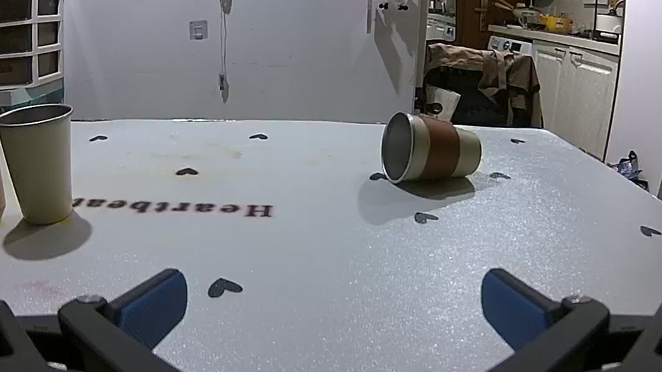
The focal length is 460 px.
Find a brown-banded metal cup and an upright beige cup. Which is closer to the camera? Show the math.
Brown-banded metal cup: at (430, 155), depth ≈ 49.3 cm
Upright beige cup: at (37, 163), depth ≈ 34.9 cm
Comparison: 34.9 < 49.3
Closer: upright beige cup
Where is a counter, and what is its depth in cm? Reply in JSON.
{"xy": [341, 256], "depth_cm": 36.5}
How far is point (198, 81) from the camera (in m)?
1.319
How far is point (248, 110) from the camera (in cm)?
135.6
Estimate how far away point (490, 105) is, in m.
1.452
